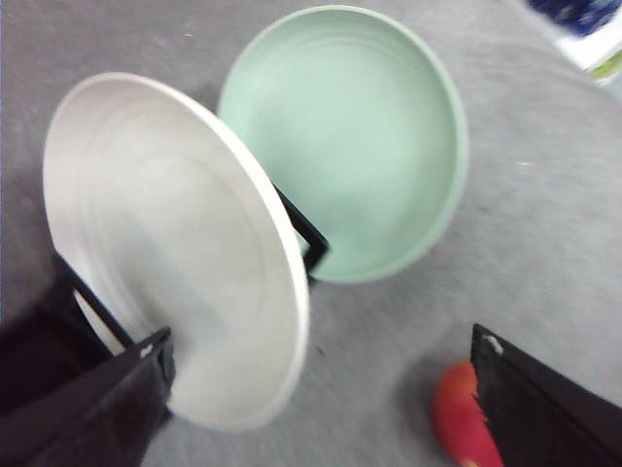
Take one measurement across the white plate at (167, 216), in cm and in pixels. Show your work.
Actual span ≈ 20.1 cm
Edge pixels: (73, 89), (290, 391)
Span in the image = √((290 − 73)² + (391 − 89)²) = 372 px
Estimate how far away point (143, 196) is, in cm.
28.0
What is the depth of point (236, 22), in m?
0.52
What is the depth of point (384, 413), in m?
0.36
